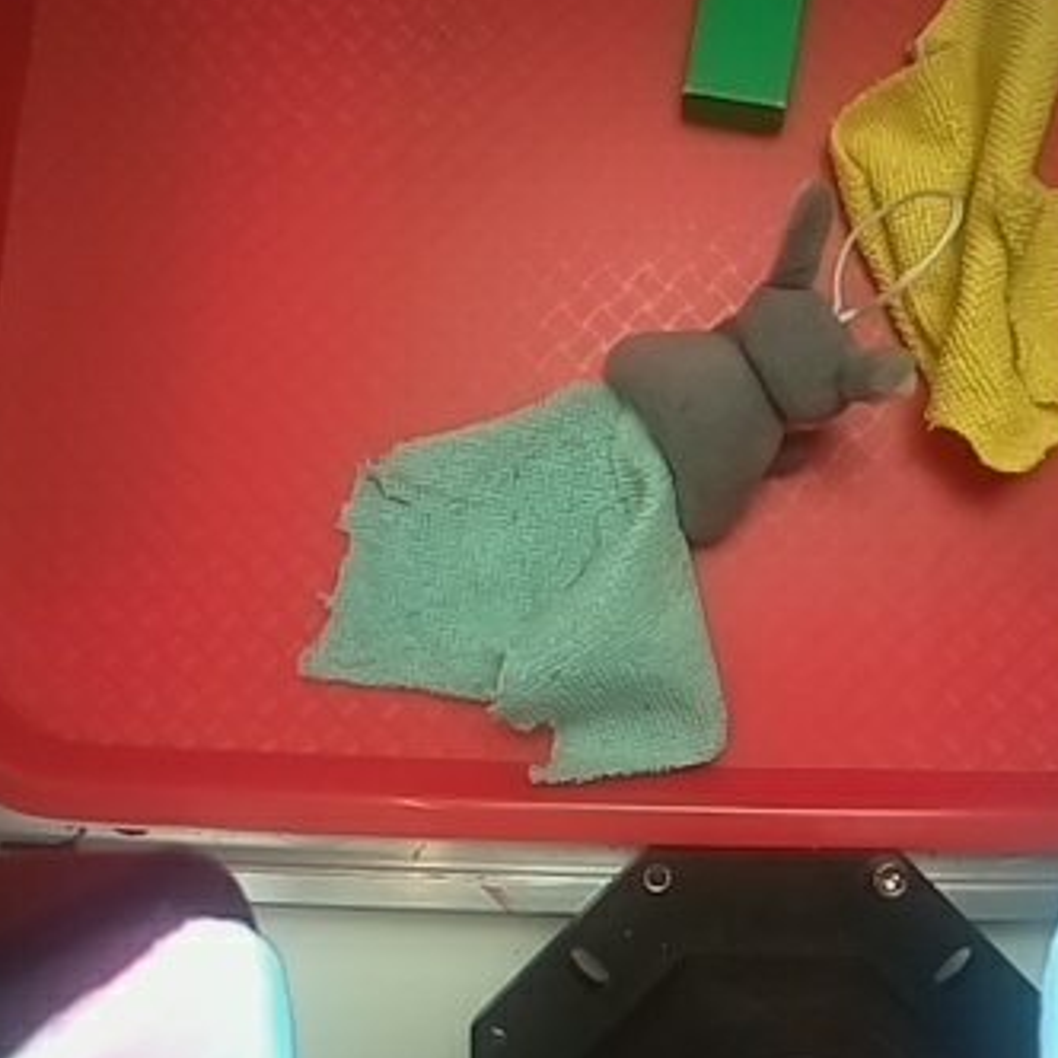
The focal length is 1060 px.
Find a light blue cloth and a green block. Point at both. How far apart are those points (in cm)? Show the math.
Light blue cloth: at (543, 575), depth: about 28.4 cm
Green block: at (747, 14), depth: about 29.1 cm
Offset in the image plane: about 16.7 cm
Depth offset = 29.1 - 28.4 = 0.7 cm
Straight-line distance = sqrt(offset in the image plane^2 + depth offset^2) = sqrt(16.7^2 + 0.7^2) = 16.7 cm
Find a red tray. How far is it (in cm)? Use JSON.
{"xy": [243, 129], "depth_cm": 30.6}
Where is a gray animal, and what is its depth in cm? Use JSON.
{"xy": [734, 377], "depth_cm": 26.5}
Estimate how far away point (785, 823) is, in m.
0.273
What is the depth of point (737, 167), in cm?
30.2
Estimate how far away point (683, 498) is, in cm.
27.6
